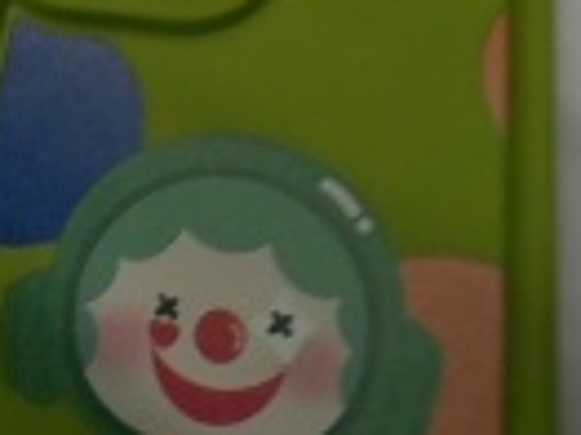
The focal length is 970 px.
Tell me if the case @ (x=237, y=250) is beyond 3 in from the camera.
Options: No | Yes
Yes
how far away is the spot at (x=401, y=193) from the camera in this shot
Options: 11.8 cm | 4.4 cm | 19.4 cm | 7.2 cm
11.8 cm
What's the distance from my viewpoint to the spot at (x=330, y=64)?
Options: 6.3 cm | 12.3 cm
12.3 cm
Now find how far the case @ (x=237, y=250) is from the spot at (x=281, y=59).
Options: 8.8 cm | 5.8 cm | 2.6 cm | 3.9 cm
2.6 cm
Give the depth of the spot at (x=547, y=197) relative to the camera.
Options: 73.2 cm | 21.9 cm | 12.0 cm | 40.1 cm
12.0 cm
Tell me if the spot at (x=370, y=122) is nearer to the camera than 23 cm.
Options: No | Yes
Yes
